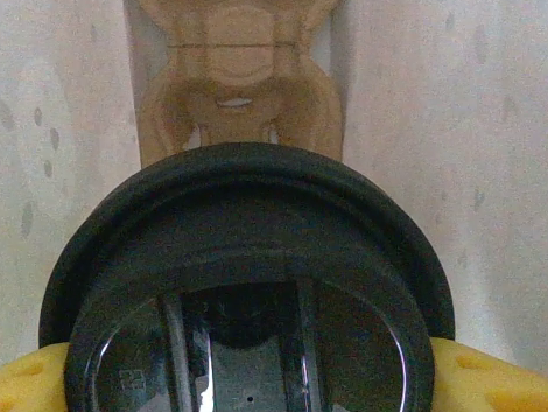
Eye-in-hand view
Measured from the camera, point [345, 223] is 3 inches away.
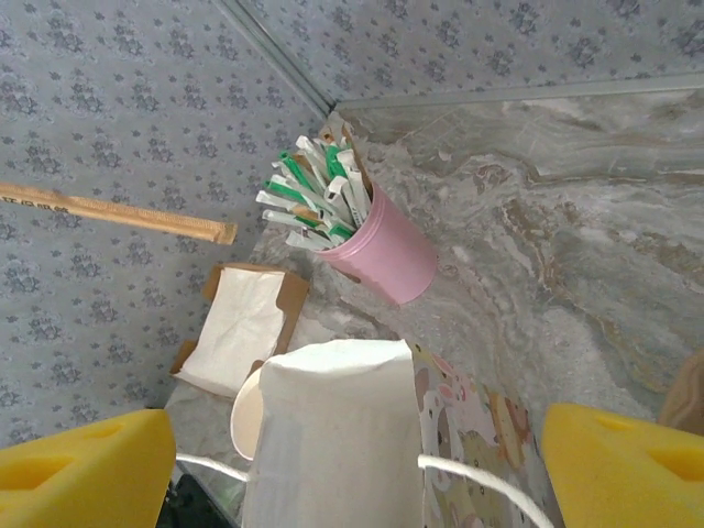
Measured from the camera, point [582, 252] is 19 inches away.
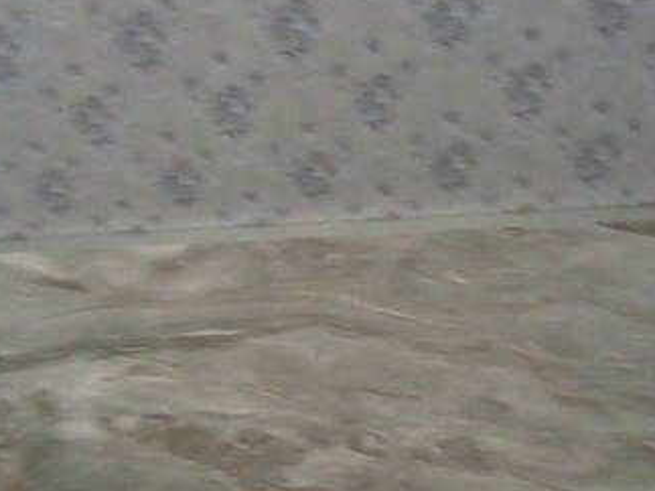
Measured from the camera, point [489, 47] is 24 inches away.
